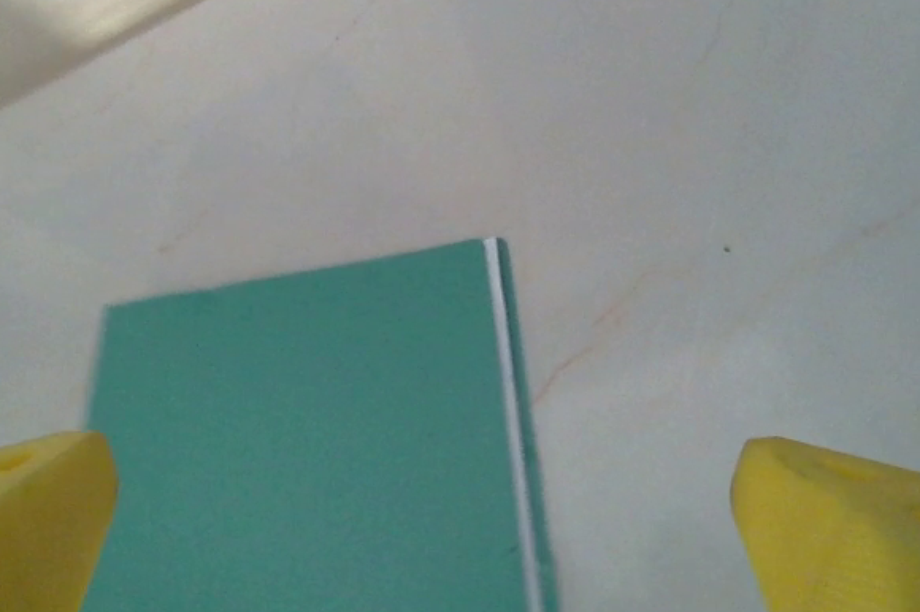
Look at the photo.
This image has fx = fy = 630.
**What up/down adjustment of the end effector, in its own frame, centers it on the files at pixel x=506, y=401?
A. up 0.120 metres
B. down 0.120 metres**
B

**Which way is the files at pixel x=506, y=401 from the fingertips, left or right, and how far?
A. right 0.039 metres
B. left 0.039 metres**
A

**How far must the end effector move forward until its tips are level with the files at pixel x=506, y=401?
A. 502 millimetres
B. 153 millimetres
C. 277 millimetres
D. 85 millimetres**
B

